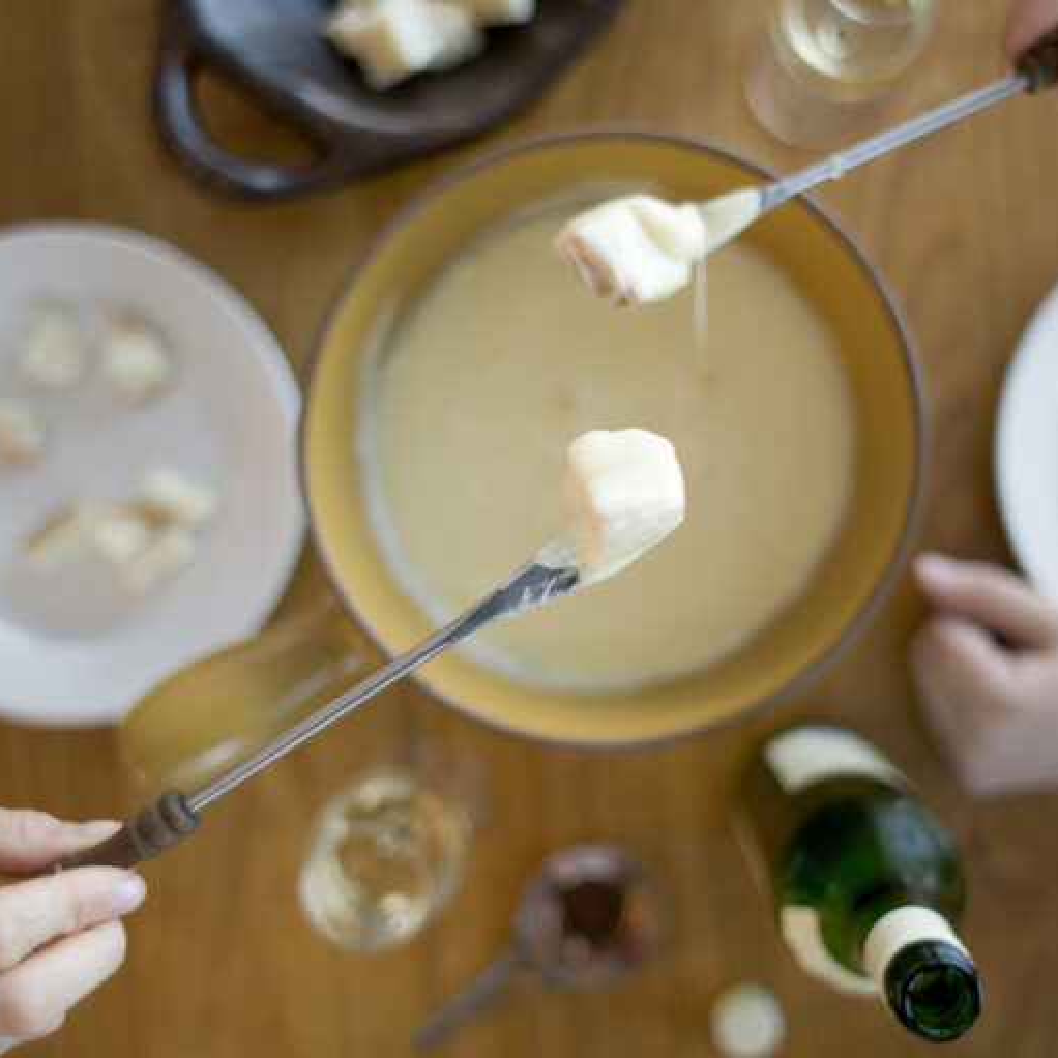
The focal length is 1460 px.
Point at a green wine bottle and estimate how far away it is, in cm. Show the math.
Location: (862, 878)
Edge pixels: (779, 738), (957, 1036)
Span in pixels = sqrt((957 - 779)^2 + (1036 - 738)^2) = 347 px
True span ≈ 11.9 cm
Depth = focal length * true span / span in pixels = 1460 * 11.9 / 347 = 50.1 cm
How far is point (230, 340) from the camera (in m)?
0.565
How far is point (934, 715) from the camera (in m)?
0.584
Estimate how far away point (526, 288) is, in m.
0.528
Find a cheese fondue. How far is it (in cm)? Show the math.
Location: (572, 381)
Edge pixels: (365, 419), (849, 489)
Span in pixels = sqrt((849 - 365)^2 + (489 - 419)^2) = 489 px
True span ≈ 17.7 cm
Depth = focal length * true span / span in pixels = 1460 * 17.7 / 489 = 52.8 cm
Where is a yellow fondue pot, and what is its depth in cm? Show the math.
Location: (369, 586)
Edge pixels: (121, 736), (885, 295)
Span in pixels = sqrt((885 - 121)^2 + (736 - 295)^2) = 882 px
True span ≈ 29.2 cm
Depth = focal length * true span / span in pixels = 1460 * 29.2 / 882 = 48.3 cm
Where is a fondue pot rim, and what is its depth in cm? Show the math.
Location: (794, 201)
Edge pixels: (390, 220), (856, 636)
Span in pixels = sqrt((856 - 390)^2 + (636 - 220)^2) = 625 px
True span ≈ 19.8 cm
Depth = focal length * true span / span in pixels = 1460 * 19.8 / 625 = 46.3 cm
